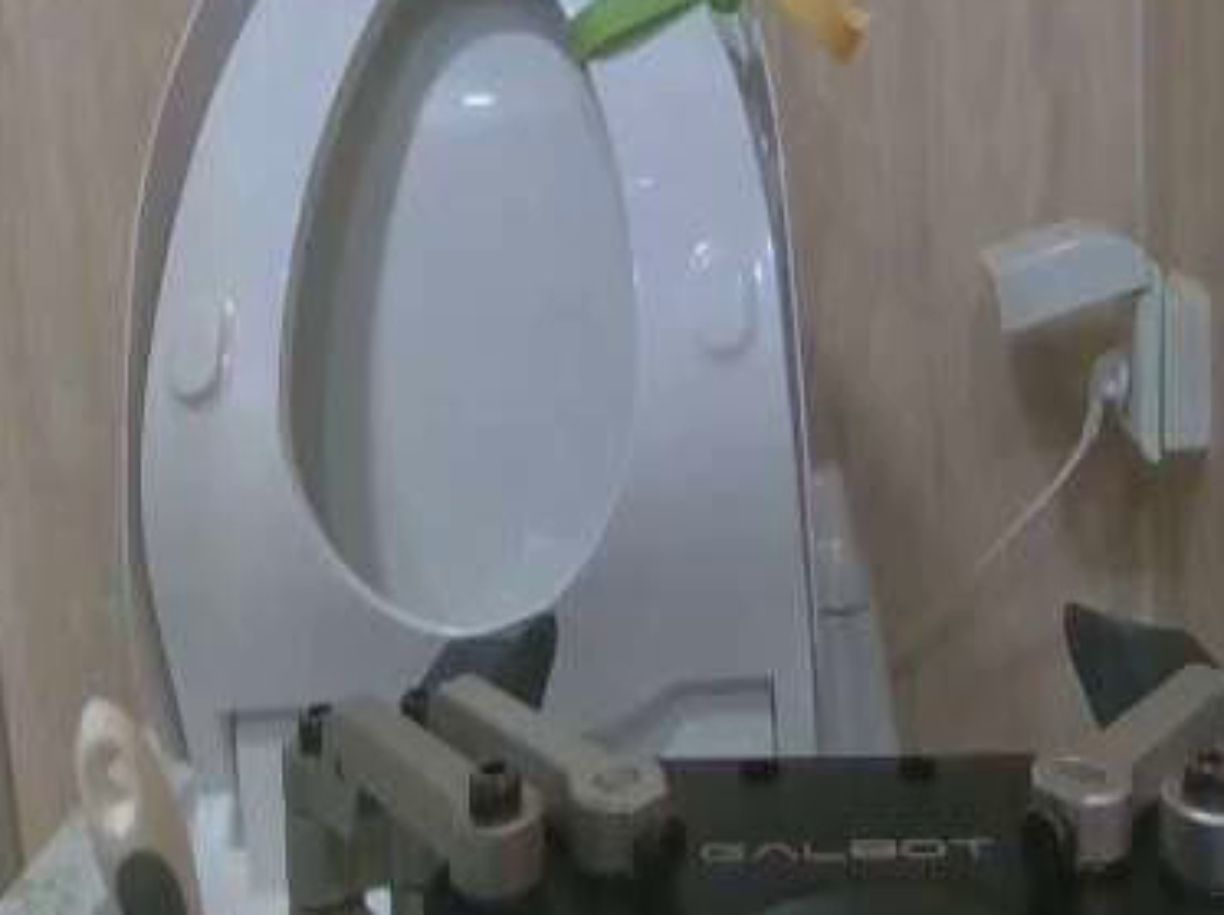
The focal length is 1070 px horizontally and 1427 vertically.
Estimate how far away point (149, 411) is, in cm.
58.9
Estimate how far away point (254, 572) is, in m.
0.59
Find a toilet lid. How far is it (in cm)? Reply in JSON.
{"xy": [461, 300], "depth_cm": 64.9}
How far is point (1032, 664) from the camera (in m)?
0.91
